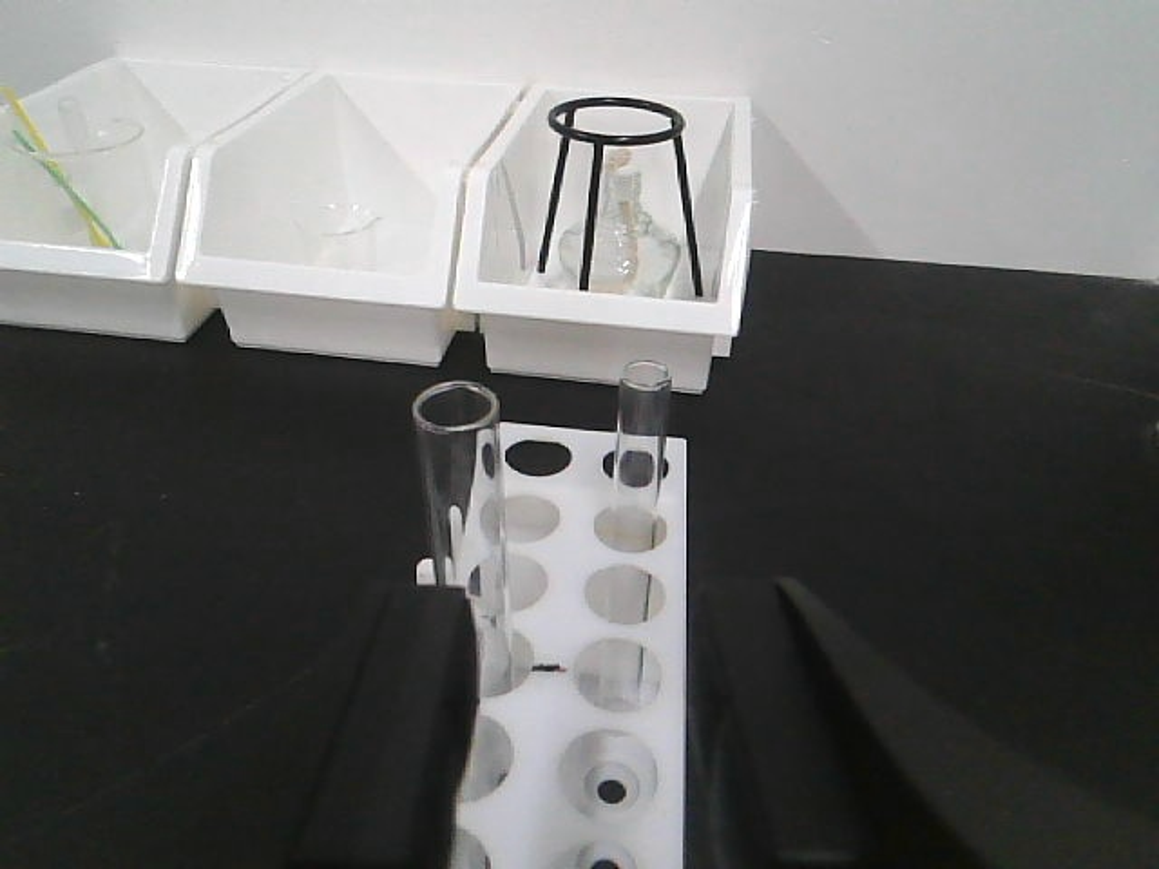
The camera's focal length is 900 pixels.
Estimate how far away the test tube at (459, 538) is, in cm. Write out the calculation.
Physical size ≈ 1.7 cm
Opposite edges: (429, 540), (505, 536)
Apparent size = √((505 − 429)² + (540 − 536)²) = 76 px
Depth = focal length × physical size / apparent size = 900 × 1.7 / 76 = 20.1 cm
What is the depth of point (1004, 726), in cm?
33.6
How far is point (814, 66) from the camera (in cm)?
61.0
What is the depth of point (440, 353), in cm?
53.0
